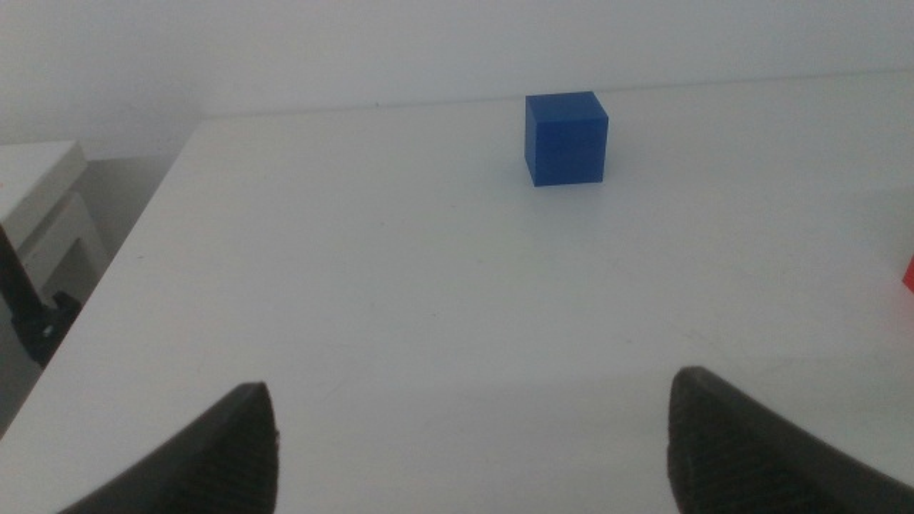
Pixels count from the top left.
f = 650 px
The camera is twenty-three centimetres above the table.
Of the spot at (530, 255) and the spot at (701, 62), the spot at (530, 255) is lower.
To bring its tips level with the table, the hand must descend fourteen centimetres.
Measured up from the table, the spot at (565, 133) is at four centimetres.
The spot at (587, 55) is four centimetres above the table.
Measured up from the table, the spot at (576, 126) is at five centimetres.
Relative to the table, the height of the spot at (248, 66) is five centimetres.
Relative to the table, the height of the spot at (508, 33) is six centimetres.
